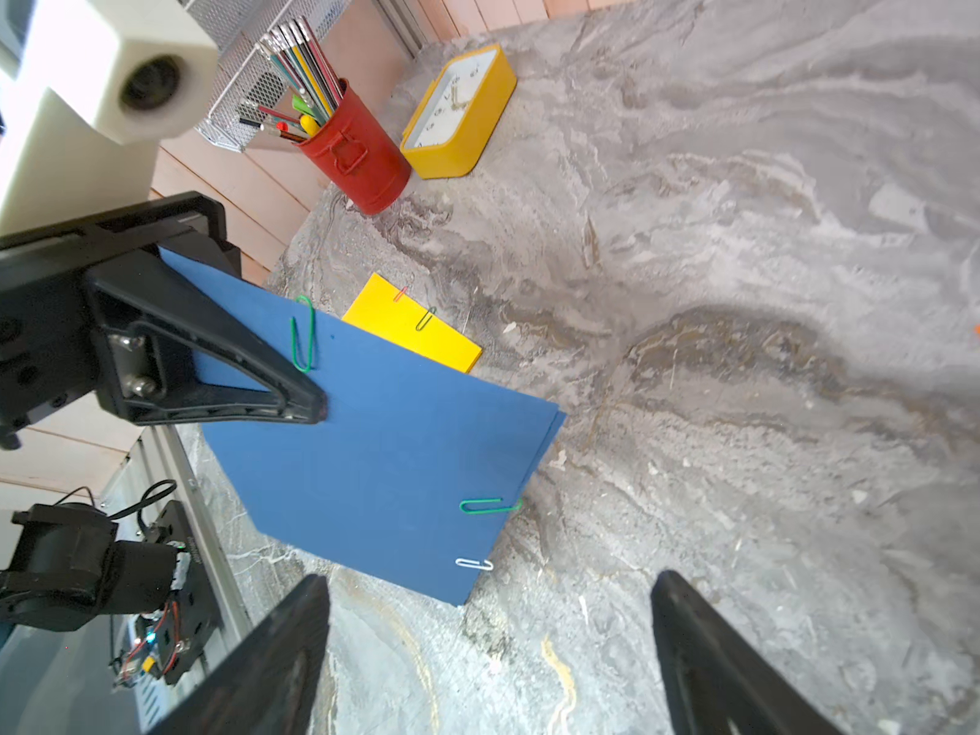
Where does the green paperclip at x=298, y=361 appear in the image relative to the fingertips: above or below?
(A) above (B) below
(A)

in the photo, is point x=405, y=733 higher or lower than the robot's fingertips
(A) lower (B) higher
(A)

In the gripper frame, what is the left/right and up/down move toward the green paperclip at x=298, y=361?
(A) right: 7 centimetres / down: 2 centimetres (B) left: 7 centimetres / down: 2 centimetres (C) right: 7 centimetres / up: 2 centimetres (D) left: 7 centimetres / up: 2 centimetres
(D)

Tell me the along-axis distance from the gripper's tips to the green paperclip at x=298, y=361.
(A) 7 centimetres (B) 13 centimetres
(A)

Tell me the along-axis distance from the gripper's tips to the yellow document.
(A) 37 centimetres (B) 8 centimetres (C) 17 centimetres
(A)

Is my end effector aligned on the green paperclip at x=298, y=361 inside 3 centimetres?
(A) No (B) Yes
(A)

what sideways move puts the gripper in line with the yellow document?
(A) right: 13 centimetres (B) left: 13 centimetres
(B)

